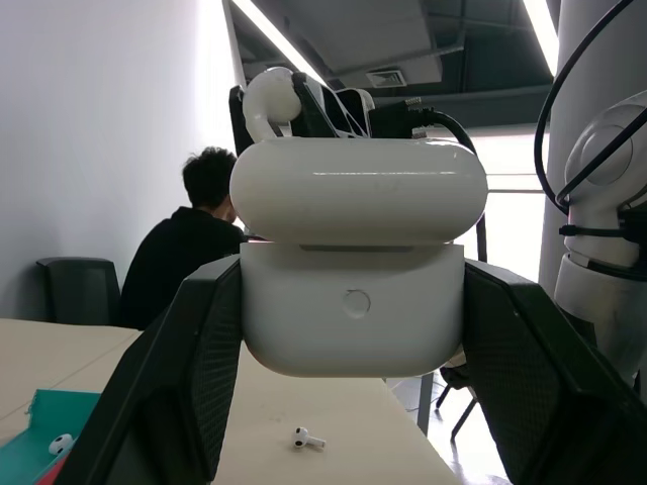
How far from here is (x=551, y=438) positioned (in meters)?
0.062

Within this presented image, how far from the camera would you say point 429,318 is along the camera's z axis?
0.085 m

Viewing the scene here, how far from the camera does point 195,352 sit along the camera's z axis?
6.3 centimetres

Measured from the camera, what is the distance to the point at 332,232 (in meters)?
0.079

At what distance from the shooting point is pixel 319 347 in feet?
0.281

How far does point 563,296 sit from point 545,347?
0.928 ft

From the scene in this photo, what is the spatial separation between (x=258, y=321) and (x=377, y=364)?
27 millimetres

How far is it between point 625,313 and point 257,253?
29.2 cm

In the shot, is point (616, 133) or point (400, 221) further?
point (616, 133)

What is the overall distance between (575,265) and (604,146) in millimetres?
85

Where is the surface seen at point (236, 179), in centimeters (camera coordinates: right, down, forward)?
(-1.7, -1.3, 7.9)

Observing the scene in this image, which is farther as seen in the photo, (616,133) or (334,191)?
(616,133)

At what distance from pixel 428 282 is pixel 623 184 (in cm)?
24.8

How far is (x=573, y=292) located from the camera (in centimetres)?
29.2

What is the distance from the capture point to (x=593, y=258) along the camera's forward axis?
10.93 inches

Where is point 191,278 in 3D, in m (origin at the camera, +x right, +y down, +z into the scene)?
(-0.026, 0.007, 0.079)

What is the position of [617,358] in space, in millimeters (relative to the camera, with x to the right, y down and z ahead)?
(213, 82, 286)

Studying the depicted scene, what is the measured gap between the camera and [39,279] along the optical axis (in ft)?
3.017

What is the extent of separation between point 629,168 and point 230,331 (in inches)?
11.18

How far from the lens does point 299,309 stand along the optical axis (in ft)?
0.282
